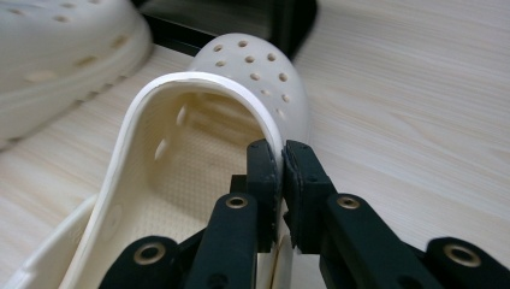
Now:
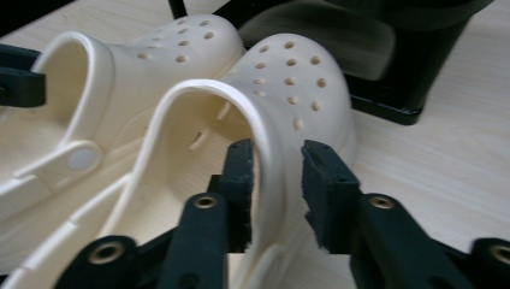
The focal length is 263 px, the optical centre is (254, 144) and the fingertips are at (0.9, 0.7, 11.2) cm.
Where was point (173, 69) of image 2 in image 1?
[52, 28]
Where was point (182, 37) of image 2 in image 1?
[66, 1]
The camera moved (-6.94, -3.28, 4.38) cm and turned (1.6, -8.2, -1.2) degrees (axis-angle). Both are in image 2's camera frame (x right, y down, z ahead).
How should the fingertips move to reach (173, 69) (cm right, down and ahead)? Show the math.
Same point in image 1: (52, 28)
Lens distortion: small
Without the rotation = (52, 28) rotated by (-1.6, 8.2, 1.2) degrees = (110, 43)
Shift in x = 110 − 173 = -63 px
Pixels from centre = 110 − 254 = -144 px
Depth = (focal length × move right − pixels from centre × move ahead) / shift = (263 × (-6.94) − (-144) × 4.38) / (-63) = (-1825.22 − (-630.72)) / (-63) = -1194.5 / (-63) = 19.0 cm
Right of the camera = (x − centre x) × depth / focal length = (173 − 254) × 19.0 / 263 = -5.9 cm
Down from the camera = (y − centre y) × depth / focal length = (69 − 144) × 19.0 / 263 = -5.4 cm
From the fingertips = (right, down, depth) − fingertips = (-5.9, -5.4, 19.0) − (0.9, 0.7, 11.2) = (-6.8, -6.1, 7.8) cm
Would the fingertips close on that exact spot? no
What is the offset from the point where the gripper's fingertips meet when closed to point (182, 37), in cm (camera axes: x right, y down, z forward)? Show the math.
Same point in image 1: (66, 1)
Lens distortion: small
Without the rotation = (66, 1) rotated by (-1.6, 8.2, 1.2) degrees = (123, 19)
Shift in x = 123 − 182 = -59 px
Pixels from centre = 123 − 254 = -131 px
Depth = (focal length × move right − pixels from centre × move ahead) / shift = (263 × (-6.94) − (-131) × 4.38) / (-59) = (-1825.22 − (-573.78)) / (-59) = -1251.44 / (-59) = 21.2 cm
Right of the camera = (x − centre x) × depth / focal length = (182 − 254) × 21.2 / 263 = -5.8 cm
Down from the camera = (y − centre y) × depth / focal length = (37 − 144) × 21.2 / 263 = -8.6 cm
From the fingertips = (right, down, depth) − fingertips = (-5.8, -8.6, 21.2) − (0.9, 0.7, 11.2) = (-6.7, -9.3, 10.0) cm
Would the fingertips close on that exact spot? no
